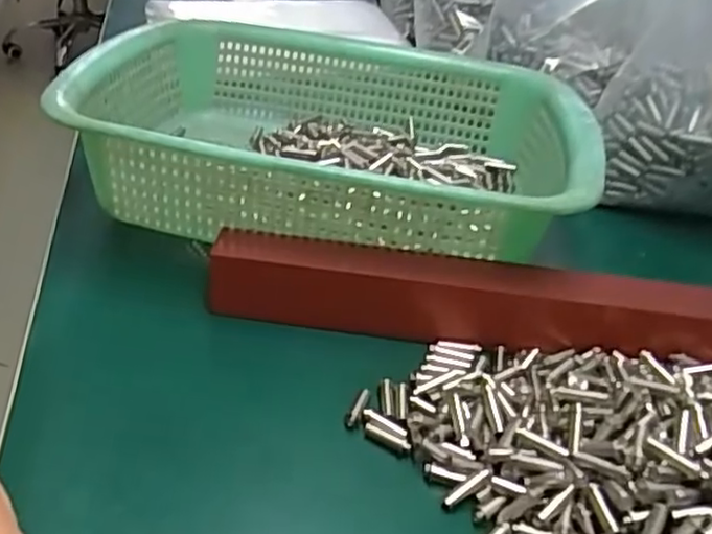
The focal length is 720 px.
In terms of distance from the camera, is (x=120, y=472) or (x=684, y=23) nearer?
(x=120, y=472)

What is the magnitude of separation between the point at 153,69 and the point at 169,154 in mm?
172

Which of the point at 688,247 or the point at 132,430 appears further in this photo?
the point at 688,247

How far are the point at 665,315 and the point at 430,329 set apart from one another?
0.362ft

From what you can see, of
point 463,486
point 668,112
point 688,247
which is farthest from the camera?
point 688,247

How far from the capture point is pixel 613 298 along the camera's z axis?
1.172 ft

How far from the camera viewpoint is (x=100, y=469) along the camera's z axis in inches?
16.54

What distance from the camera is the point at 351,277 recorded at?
0.354 m

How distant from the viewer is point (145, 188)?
0.377 metres

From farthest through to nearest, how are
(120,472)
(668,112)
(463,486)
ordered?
(668,112) > (120,472) > (463,486)

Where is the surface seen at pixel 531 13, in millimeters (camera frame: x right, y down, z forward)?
(135, -198, 563)

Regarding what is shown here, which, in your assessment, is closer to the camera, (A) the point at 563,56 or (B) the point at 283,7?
(A) the point at 563,56

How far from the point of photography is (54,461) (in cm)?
42.4

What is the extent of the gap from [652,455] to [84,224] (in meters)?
0.310

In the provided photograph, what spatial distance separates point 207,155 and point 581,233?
0.294 m

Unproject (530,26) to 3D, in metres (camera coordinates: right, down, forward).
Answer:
(0.134, -0.187, 0.564)

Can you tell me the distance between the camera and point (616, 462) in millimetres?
287

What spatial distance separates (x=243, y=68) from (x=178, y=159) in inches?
8.05

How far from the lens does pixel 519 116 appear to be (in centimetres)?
51.1

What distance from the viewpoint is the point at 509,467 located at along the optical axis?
29.8 centimetres

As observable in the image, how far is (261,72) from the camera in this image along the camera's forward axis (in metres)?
0.545

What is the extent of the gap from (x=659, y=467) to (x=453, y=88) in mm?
317

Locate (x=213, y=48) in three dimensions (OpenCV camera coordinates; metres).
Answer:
(-0.108, -0.164, 0.528)
